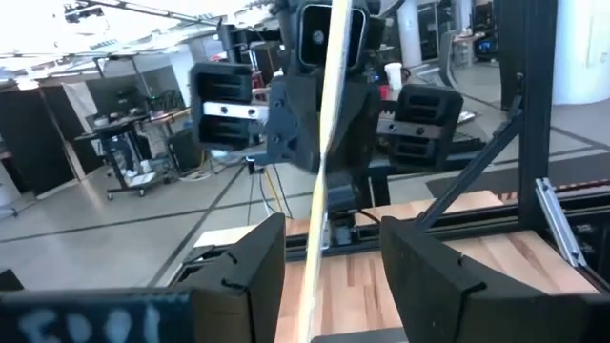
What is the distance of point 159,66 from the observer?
476.7 cm

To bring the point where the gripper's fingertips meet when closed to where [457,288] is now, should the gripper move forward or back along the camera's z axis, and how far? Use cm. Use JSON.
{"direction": "back", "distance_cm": 4.8}

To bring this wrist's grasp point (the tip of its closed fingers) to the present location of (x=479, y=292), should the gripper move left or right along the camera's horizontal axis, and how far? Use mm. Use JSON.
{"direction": "right", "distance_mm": 23}

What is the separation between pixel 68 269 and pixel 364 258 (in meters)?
3.066

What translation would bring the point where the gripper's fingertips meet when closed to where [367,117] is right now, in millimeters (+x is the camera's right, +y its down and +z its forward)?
(27, -54, 84)

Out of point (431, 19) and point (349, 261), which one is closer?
point (349, 261)

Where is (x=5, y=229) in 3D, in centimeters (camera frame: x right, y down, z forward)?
(-385.7, 70.1, 390.4)

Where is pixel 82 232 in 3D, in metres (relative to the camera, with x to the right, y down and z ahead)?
(-2.469, 0.633, 3.351)

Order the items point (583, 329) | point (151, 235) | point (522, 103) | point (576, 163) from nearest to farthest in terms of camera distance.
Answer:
point (583, 329)
point (522, 103)
point (576, 163)
point (151, 235)

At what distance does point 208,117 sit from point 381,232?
0.160 meters

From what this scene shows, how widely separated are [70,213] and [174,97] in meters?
2.121

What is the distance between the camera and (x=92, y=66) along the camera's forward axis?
470.1 cm

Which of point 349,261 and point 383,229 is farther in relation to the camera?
point 349,261

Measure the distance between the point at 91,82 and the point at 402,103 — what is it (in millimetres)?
4358

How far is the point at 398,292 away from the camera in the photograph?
8.9 centimetres

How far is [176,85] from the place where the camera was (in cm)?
485.9

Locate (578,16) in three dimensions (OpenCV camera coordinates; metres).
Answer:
(2.907, -1.695, 3.292)

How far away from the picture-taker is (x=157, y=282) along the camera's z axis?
2206mm

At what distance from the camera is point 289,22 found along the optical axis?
255 millimetres

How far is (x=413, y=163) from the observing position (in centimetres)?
22.7

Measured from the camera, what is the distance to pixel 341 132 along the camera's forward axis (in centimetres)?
17.0

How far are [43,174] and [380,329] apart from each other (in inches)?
231.98

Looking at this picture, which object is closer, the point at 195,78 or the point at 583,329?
the point at 583,329

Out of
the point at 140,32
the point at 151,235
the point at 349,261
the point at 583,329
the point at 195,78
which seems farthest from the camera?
the point at 140,32

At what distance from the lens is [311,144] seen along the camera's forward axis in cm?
15.8

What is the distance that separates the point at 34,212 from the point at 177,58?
9.894ft

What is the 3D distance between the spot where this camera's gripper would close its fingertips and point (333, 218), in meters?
0.541
